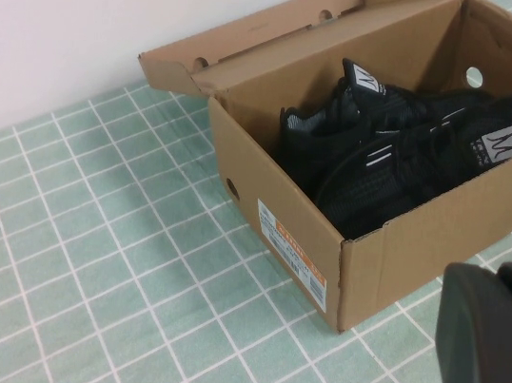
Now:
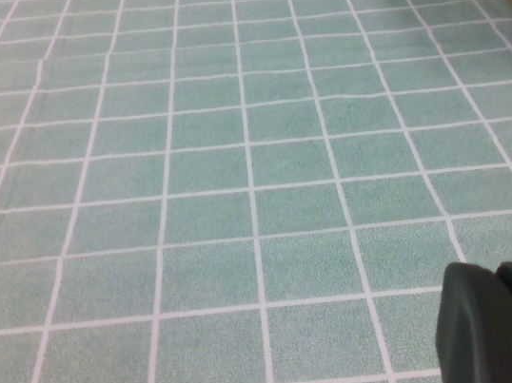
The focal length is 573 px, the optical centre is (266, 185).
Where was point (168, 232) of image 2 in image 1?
out of view
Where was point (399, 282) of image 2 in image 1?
out of view
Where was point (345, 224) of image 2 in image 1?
out of view
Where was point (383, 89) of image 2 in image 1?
[180, 377]
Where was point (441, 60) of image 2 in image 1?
[216, 323]
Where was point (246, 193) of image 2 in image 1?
out of view
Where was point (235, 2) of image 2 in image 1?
[25, 293]
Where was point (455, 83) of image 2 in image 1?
[232, 349]
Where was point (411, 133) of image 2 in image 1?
out of view
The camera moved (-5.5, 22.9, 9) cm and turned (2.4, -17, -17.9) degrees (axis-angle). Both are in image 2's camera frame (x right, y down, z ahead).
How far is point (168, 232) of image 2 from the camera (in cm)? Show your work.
Same point in image 1: out of view, so can't triangulate
Depth: about 29.1 cm
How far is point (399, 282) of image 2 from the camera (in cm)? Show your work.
Same point in image 1: out of view, so can't triangulate
Depth: about 25.9 cm
